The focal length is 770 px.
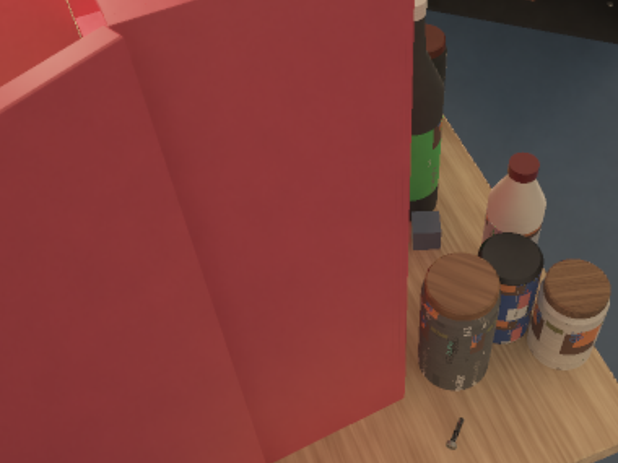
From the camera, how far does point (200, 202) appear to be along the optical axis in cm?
46.8

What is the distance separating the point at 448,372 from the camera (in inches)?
30.42

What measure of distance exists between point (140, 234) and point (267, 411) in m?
0.309

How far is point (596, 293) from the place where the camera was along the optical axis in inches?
28.68

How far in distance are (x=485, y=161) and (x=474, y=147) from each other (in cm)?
5.4

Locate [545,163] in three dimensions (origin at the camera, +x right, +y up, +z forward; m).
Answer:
(0.563, 0.163, 1.797)

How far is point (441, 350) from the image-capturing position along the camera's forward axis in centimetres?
74.4

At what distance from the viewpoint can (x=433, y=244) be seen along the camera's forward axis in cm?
91.4

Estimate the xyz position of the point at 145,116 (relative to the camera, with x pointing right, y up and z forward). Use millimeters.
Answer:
(-81, 57, 392)

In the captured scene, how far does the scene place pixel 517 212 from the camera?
763mm

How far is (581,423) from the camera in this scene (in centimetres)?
77.1

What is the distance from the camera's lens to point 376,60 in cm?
44.4

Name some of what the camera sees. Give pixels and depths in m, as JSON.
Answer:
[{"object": "can", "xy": [516, 281], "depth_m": 0.740}, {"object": "jar", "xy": [568, 314], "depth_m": 0.726}]
